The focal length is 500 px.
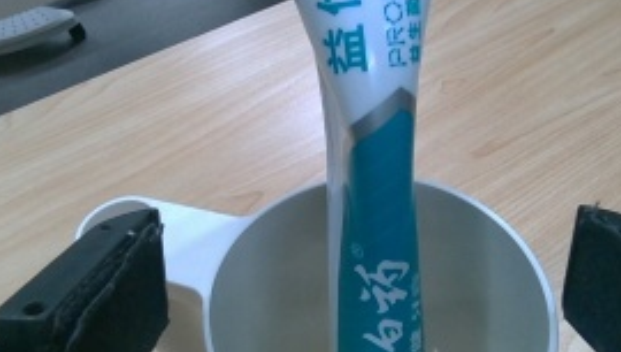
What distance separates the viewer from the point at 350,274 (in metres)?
0.10

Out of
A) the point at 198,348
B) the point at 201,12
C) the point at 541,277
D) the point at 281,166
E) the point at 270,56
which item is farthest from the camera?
the point at 201,12

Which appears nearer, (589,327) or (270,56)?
(589,327)

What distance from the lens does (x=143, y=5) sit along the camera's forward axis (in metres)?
1.89

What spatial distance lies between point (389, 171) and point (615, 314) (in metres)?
0.05

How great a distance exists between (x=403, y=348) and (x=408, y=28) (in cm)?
6.5

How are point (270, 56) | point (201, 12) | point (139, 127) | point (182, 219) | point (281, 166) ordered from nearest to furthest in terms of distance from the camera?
point (182, 219) < point (281, 166) < point (139, 127) < point (270, 56) < point (201, 12)

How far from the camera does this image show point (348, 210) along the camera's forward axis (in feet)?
0.33

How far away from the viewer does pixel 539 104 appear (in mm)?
300

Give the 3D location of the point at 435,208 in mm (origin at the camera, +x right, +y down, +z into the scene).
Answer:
(32, 8, 127)

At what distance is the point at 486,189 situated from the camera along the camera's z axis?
255 mm

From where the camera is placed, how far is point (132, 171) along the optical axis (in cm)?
29.5

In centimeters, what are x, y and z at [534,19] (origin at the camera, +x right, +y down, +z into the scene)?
(16.4, -11.4, 37.1)

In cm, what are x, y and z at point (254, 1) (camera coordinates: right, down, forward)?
(-20.2, -62.2, 182.1)

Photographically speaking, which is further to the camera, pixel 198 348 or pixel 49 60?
pixel 49 60

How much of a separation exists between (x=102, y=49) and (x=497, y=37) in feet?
5.22

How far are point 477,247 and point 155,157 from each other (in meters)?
0.23

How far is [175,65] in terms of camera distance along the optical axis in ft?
1.24

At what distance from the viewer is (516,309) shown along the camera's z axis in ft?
0.33

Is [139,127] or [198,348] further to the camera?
[139,127]

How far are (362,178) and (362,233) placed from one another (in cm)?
1.1

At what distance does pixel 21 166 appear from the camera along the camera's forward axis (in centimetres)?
30.8

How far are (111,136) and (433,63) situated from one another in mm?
218
